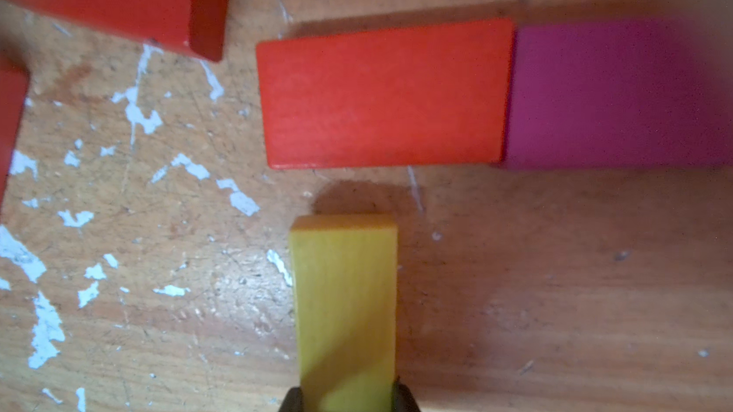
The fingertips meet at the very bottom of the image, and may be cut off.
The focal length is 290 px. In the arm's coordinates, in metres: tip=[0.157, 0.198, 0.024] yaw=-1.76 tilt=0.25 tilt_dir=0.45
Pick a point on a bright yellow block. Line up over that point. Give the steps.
Bright yellow block: pixel (344, 249)
Spot straight below the gripper: (351, 403)
Gap right in the image ≈ -0.002 m
Gap up in the image ≈ 0.051 m
Image right, in the arm's axes = (cos(yaw), sin(yaw)) = (cos(-1.76), sin(-1.76)) = (-0.188, -0.982)
Image up, in the arm's axes = (-sin(yaw), cos(yaw)) = (0.982, -0.188)
Move = gap right × image right + gap up × image up = -0.002 × (-0.188, -0.982) + 0.051 × (0.982, -0.188) = (0.050, -0.008) m
Goal = tip + move = (0.157, 0.198) + (0.050, -0.008) = (0.207, 0.190) m
Length of the move = √(0.050² + (-0.008)²) = 0.051 m
Already lined up (within 0.02 m)? 0.051 ≥ 0.02, so no
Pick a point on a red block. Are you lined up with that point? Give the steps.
Red block: pixel (396, 96)
Spot straight below the gripper: (351, 403)
Gap right in the image ≈ 0.010 m
Gap up in the image ≈ 0.085 m
Image right, in the arm's axes = (cos(yaw), sin(yaw)) = (cos(-1.76), sin(-1.76)) = (-0.188, -0.982)
Image up, in the arm's axes = (-sin(yaw), cos(yaw)) = (0.982, -0.188)
Move = gap right × image right + gap up × image up = 0.010 × (-0.188, -0.982) + 0.085 × (0.982, -0.188) = (0.082, -0.026) m
Goal = tip + move = (0.157, 0.198) + (0.082, -0.026) = (0.239, 0.172) m
Length of the move = √(0.082² + (-0.026)²) = 0.086 m
Lined up (within 0.02 m)? 0.086 ≥ 0.02, so no
